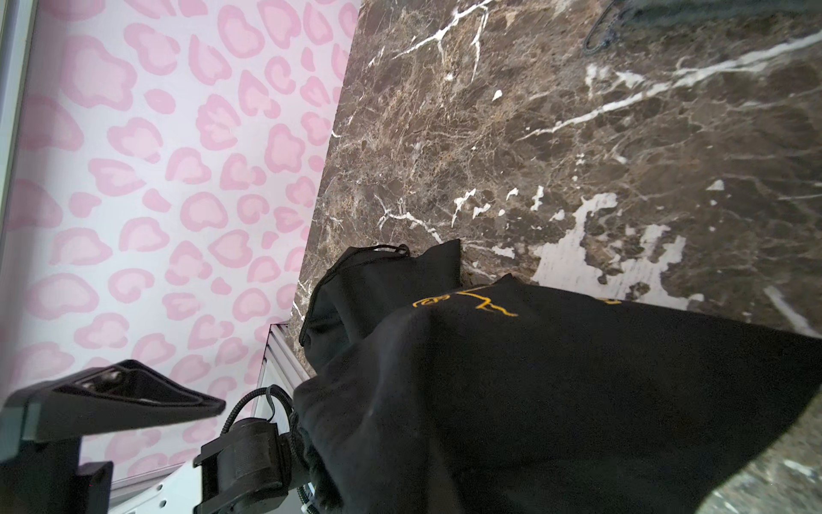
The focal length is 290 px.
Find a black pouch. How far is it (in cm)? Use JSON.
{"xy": [375, 281], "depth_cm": 29.0}
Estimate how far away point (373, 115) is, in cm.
45.6
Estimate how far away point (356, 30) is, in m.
0.541
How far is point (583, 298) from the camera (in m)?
0.191
